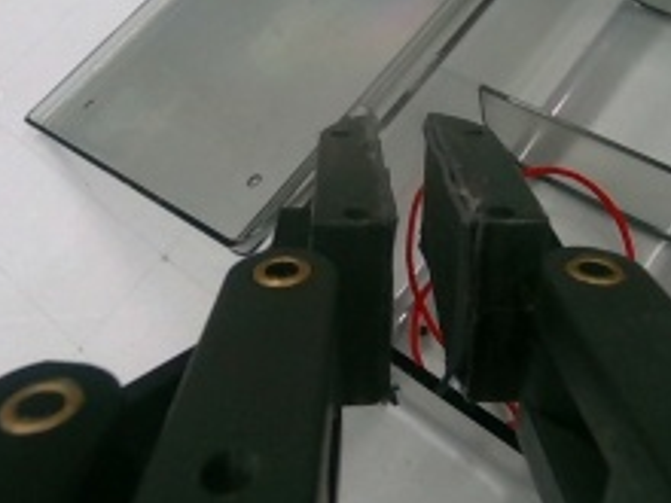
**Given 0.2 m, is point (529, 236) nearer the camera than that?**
yes

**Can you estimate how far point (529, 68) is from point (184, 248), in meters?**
0.097 m

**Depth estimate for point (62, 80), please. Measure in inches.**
8.3 in

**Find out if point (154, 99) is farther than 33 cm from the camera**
no

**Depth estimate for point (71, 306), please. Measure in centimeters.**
17.2 cm

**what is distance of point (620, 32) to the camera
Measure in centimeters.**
16.3 cm

